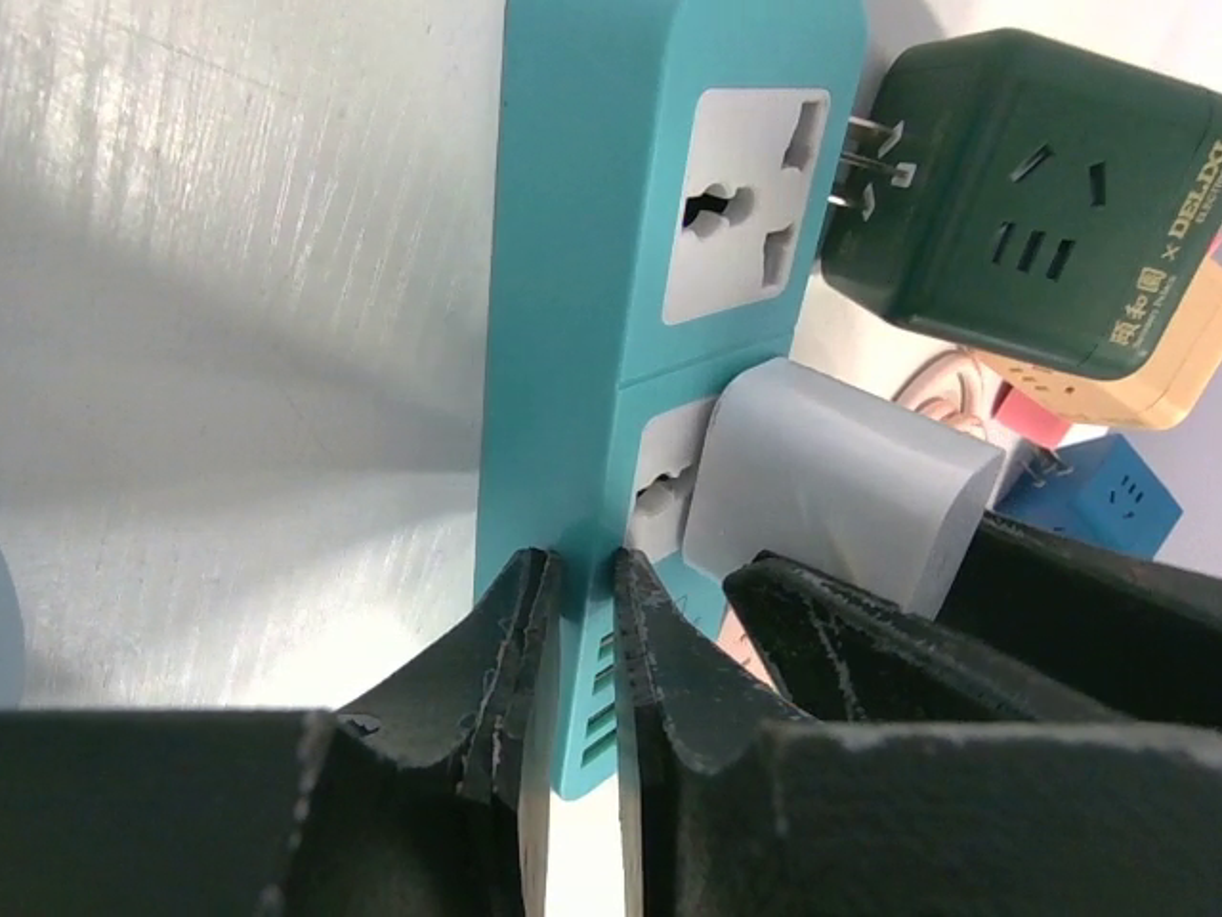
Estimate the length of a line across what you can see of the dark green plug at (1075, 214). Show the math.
Actual size ≈ 6.6 cm
Opposite edges: (884, 154), (1205, 255)
Size in pixels = √((1205 - 884)² + (255 - 154)²) = 337 px
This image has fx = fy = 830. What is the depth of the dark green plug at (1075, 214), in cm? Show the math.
Distance from the camera = focal length · actual size / size in pixels = 830 · 6.6 / 337 = 16.3 cm
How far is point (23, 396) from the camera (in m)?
0.096
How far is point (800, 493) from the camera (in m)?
0.139
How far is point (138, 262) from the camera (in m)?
0.098
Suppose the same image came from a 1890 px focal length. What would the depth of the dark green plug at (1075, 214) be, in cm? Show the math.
Distance from the camera = focal length · actual size / size in pixels = 1890 · 6.6 / 337 = 37.0 cm
